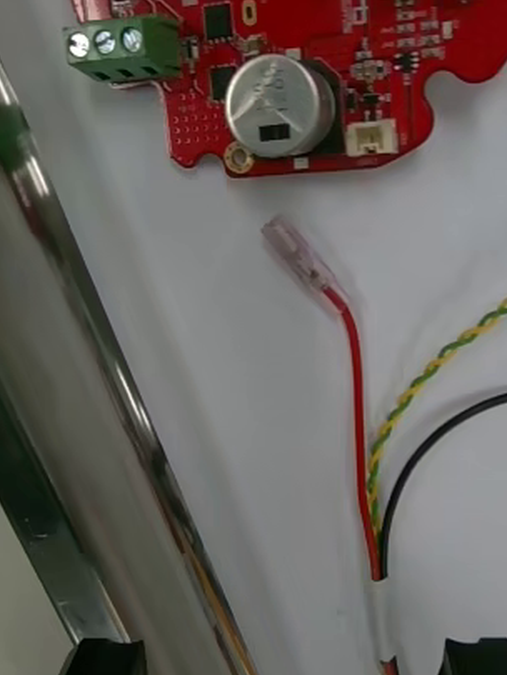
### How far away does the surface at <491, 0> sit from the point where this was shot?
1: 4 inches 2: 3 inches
1

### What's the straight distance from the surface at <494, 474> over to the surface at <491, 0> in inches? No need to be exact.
4 inches

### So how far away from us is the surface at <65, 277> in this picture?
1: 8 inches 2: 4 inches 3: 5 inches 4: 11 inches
3

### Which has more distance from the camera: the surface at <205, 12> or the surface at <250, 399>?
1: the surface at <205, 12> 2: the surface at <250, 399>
2

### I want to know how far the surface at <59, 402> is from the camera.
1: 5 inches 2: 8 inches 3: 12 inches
1

